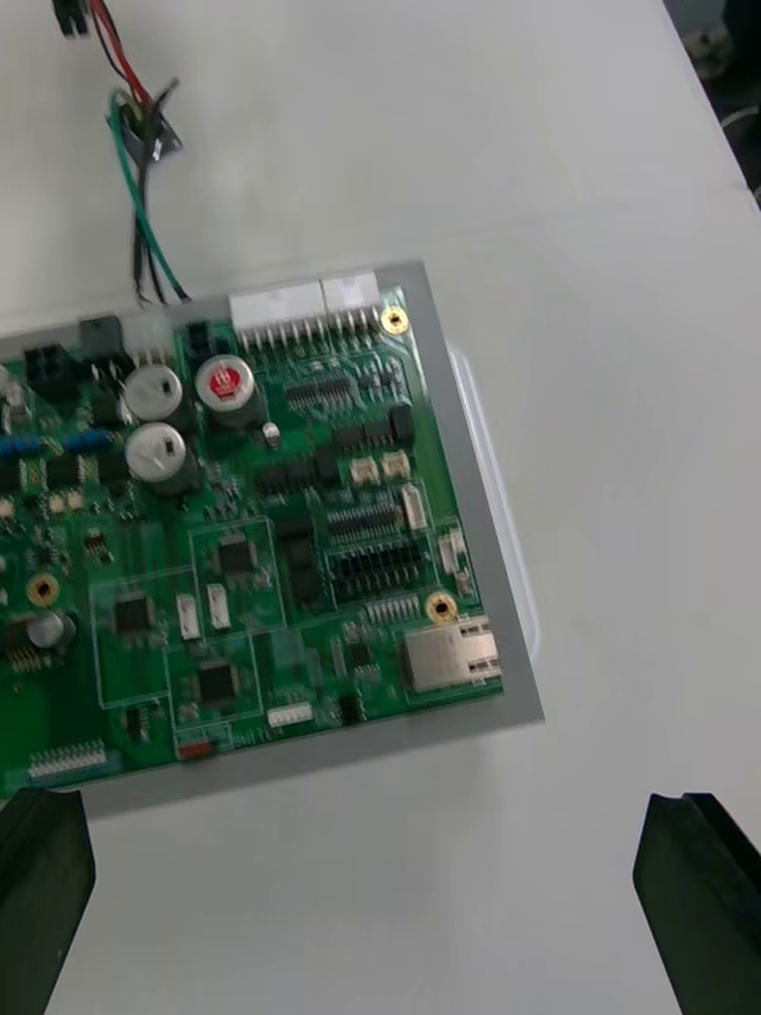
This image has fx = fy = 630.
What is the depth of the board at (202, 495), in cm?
20.4
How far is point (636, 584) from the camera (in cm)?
32.4
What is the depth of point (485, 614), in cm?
19.0
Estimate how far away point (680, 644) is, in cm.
31.5
